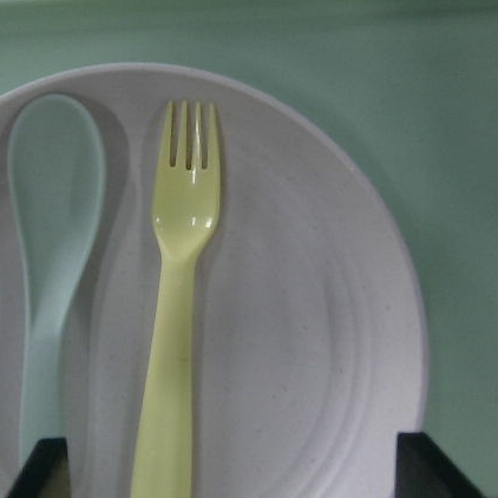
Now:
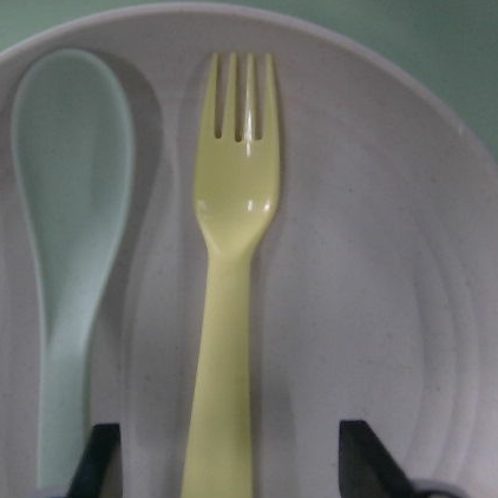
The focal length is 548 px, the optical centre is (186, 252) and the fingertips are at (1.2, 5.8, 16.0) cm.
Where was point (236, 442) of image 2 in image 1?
[180, 410]
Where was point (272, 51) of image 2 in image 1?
[214, 101]
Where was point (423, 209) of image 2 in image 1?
[330, 228]
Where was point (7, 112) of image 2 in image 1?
[4, 141]
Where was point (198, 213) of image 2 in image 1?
[155, 225]
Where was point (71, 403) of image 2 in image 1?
[48, 376]
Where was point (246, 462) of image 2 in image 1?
[187, 426]
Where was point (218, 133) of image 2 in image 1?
[173, 163]
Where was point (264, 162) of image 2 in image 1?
[208, 186]
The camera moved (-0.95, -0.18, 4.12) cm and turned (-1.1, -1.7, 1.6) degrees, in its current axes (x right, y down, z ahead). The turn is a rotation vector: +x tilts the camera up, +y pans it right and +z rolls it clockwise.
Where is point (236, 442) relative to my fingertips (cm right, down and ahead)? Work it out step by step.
Match in image 1: (180, 410)
Lens distortion: small
Corrected for the turn = (180, 410) rotated by (1.1, 1.7, -1.6) degrees = (200, 399)
Parallax in y = 399 - 442 = -43 px
Pixels from centre = 399 - 252 = 147 px
Depth = (focal length · move down - pixels from centre · move ahead) / parallax = (548 · (-0.18) - 147 · 4.12) / (-43) = (-98.64 - 605.64) / (-43) = -704.28 / (-43) = 16.4 cm
Right of the camera = (x - centre x) · depth / focal length = (236 - 186) · 16.4 / 548 = 1.5 cm
Down from the camera = (y - centre y) · depth / focal length = (442 - 252) · 16.4 / 548 = 5.7 cm
Offset = (right, down, depth) - fingertips = (1.5, 5.7, 16.4) - (1.2, 5.8, 16.0) = (0.3, -0.1, 0.4) cm
If I closed now, would that point be between the fingertips? yes
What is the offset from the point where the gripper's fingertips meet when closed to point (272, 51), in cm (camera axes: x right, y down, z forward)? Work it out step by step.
Match in image 1: (214, 101)
Lens distortion: small
Corrected for the turn = (214, 101) rotated by (1.1, 1.7, -1.6) degrees = (226, 88)
Parallax in x = 226 - 272 = -46 px
Pixels from centre = 226 - 186 = 40 px
Depth = (focal length · move right - pixels from centre · move ahead) / parallax = (548 · (-0.95) - 40 · 4.12) / (-46) = (-520.6 - 164.8) / (-46) = -685.4 / (-46) = 14.9 cm
Right of the camera = (x - centre x) · depth / focal length = (272 - 186) · 14.9 / 548 = 2.3 cm
Down from the camera = (y - centre y) · depth / focal length = (51 - 252) · 14.9 / 548 = -5.5 cm
Offset = (right, down, depth) - fingertips = (2.3, -5.5, 14.9) - (1.2, 5.8, 16.0) = (1.1, -11.3, -1.1) cm
If I closed now, would that point be between the fingertips? no
